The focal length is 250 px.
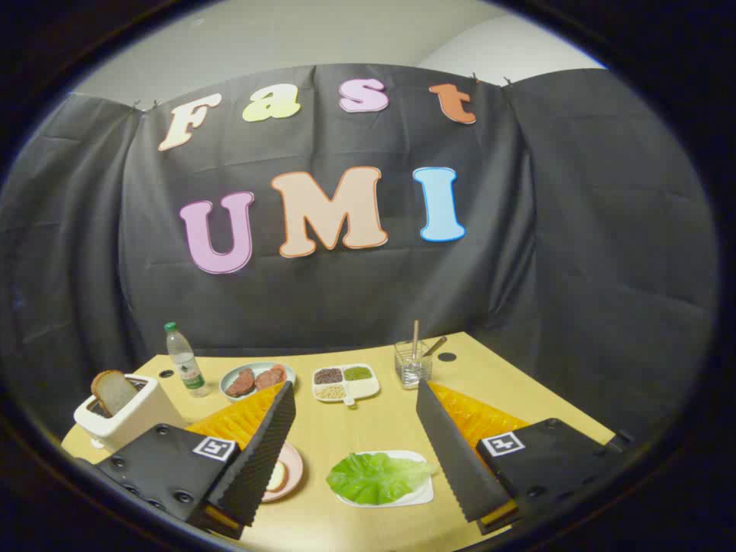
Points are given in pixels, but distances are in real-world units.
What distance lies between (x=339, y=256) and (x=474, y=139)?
0.795 m

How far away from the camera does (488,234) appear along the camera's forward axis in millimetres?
844

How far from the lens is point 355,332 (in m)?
0.909

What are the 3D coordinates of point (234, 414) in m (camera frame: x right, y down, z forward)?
(-0.061, 0.073, 0.087)

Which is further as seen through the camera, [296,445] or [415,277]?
[415,277]

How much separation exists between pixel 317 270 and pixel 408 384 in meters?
0.527

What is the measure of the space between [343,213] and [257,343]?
0.636m

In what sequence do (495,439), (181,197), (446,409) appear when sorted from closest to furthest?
(495,439), (446,409), (181,197)

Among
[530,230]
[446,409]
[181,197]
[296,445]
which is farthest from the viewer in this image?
[530,230]

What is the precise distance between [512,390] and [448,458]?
0.546m

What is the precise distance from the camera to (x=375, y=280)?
888 millimetres

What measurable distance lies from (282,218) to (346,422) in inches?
28.99

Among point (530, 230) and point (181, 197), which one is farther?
point (530, 230)

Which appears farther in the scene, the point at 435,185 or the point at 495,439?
the point at 435,185

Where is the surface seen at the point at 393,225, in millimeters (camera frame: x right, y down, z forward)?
(90, -202, 862)

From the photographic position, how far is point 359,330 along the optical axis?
0.910 metres

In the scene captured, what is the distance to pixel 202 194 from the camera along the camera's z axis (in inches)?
29.37

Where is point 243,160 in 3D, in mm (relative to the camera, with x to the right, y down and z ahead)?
(-454, -496, 756)

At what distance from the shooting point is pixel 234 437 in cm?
6.9

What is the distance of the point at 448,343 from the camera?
0.796 m

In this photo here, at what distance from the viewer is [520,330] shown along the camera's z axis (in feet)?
2.901

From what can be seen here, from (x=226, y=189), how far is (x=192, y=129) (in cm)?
43.0

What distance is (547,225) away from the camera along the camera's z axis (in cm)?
79.1
